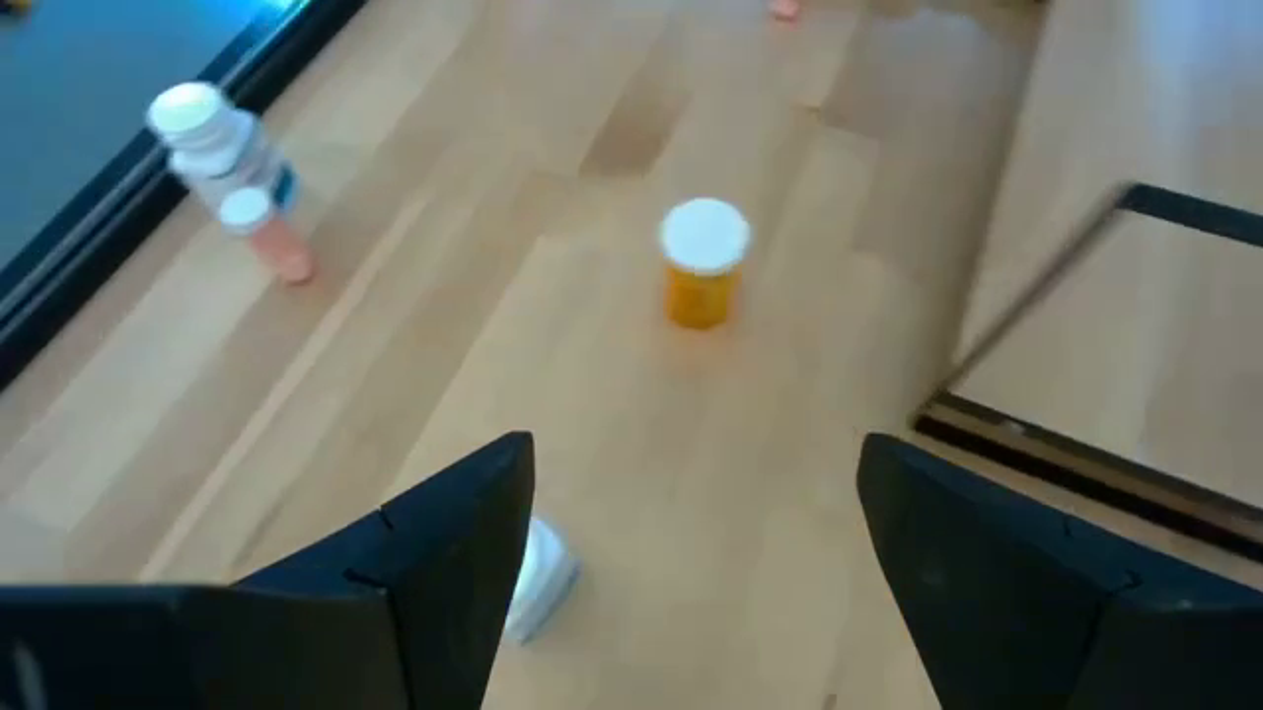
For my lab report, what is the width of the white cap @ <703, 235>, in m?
approx. 0.045 m

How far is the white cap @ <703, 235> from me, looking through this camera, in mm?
approx. 324 mm

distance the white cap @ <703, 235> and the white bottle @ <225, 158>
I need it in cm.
approx. 27.8 cm

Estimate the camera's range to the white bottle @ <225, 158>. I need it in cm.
approx. 36.4 cm

